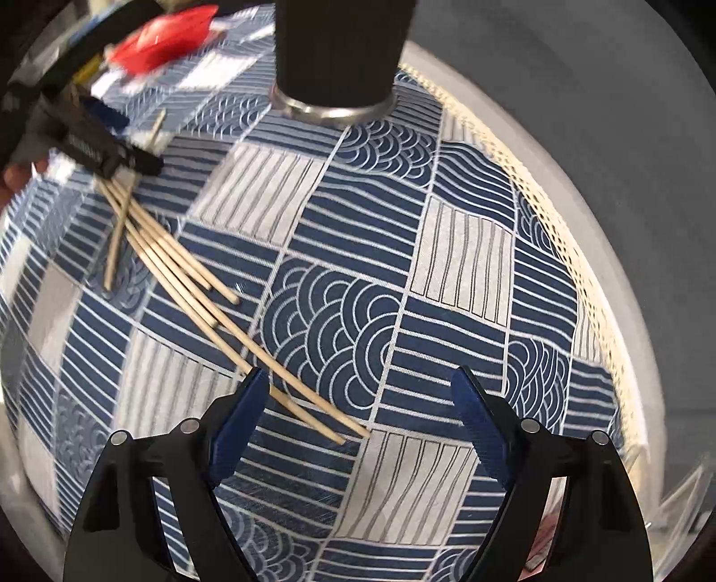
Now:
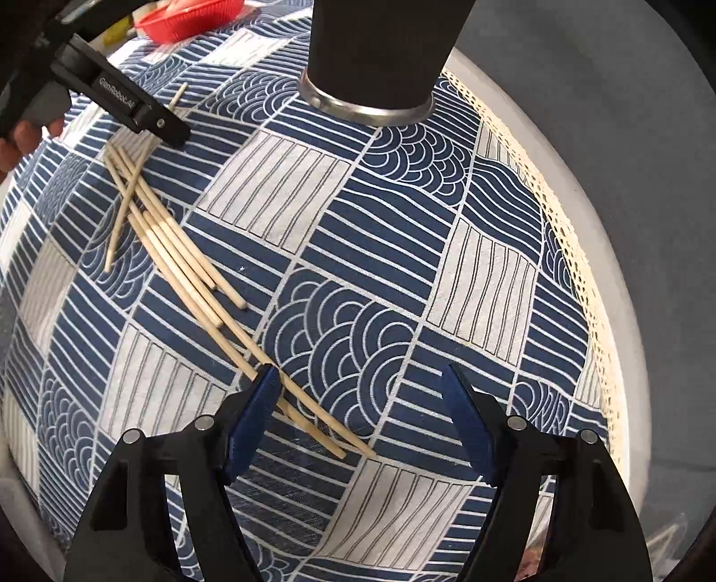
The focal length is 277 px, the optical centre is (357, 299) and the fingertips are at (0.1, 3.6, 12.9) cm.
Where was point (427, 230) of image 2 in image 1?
[400, 211]
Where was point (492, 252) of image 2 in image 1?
[466, 223]
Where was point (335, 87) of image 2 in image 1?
[304, 94]
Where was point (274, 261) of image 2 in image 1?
[263, 254]
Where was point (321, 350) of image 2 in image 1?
[315, 328]
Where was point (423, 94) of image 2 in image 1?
[383, 90]
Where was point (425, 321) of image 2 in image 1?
[409, 291]
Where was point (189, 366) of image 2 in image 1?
[196, 360]
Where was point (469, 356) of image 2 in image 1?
[457, 320]
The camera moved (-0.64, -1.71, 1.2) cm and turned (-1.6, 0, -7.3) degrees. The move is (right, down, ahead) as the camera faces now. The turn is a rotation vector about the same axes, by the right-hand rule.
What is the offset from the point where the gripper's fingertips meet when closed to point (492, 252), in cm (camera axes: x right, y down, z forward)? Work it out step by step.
Match in image 1: (466, 223)
Lens distortion: small
Without the rotation = (466, 223) rotated by (1.6, 0, 7.3) degrees = (476, 229)
Shift in y = 229 - 252 = -23 px
Pixels from centre = 229 - 299 = -70 px
Depth = (focal length × move down - pixels from centre × move ahead) / shift = (277 × (-1.71) - (-70) × 1.2) / (-23) = (-473.67 - (-84)) / (-23) = -389.67 / (-23) = 16.9 cm
Right of the camera ≈ 9.0 cm
Down from the camera ≈ -3.2 cm
From the fingertips = (right, down, depth) - fingertips = (9.0, -3.2, 16.9) - (0.1, 3.6, 12.9) = (8.9, -6.8, 4.0) cm
Is that point where the fingertips would close? no
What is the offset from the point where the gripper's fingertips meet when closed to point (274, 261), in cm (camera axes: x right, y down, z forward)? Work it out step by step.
Match in image 1: (263, 254)
Lens distortion: small
Without the rotation = (263, 254) rotated by (1.6, 0, 7.3) degrees = (269, 234)
Shift in y = 234 - 261 = -27 px
Pixels from centre = 234 - 299 = -65 px
Depth = (focal length × move down - pixels from centre × move ahead) / shift = (277 × (-1.71) - (-65) × 1.2) / (-27) = (-473.67 - (-78)) / (-27) = -395.67 / (-27) = 14.7 cm
Right of the camera ≈ -4.6 cm
Down from the camera ≈ -2.1 cm
From the fingertips = (right, down, depth) - fingertips = (-4.6, -2.1, 14.7) - (0.1, 3.6, 12.9) = (-4.7, -5.7, 1.8) cm
Is that point where the fingertips would close? no
